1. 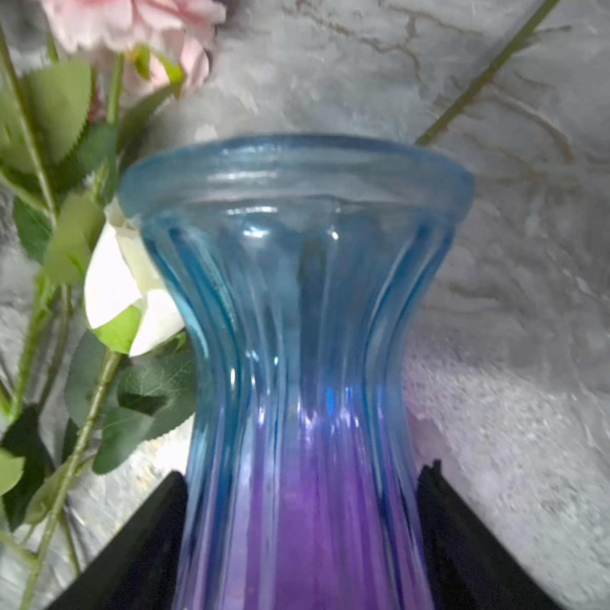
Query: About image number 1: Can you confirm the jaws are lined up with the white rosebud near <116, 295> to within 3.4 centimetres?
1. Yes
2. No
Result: 2.
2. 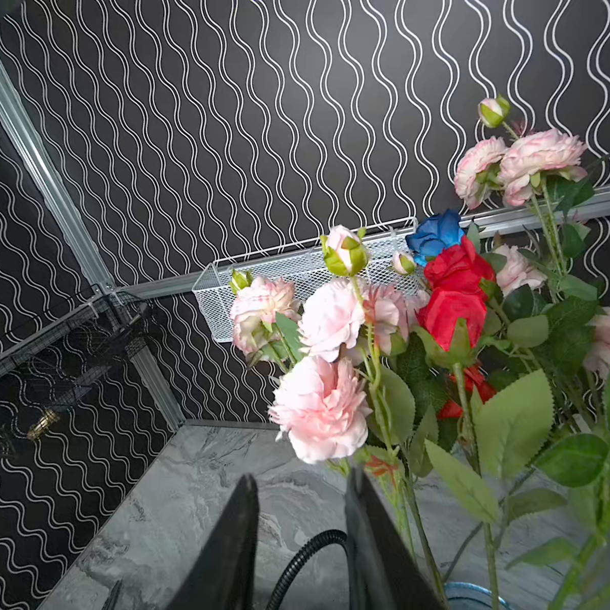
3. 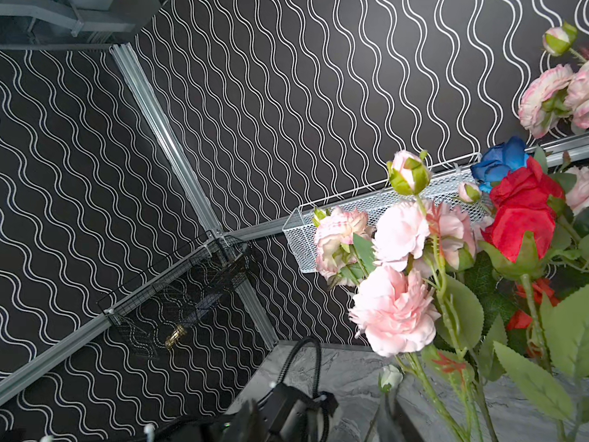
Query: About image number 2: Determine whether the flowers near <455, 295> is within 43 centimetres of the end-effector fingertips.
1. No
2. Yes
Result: 2.
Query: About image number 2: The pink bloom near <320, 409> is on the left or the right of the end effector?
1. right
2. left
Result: 1.
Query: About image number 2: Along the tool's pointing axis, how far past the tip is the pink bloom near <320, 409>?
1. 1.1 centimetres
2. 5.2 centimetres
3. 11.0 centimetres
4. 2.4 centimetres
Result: 3.
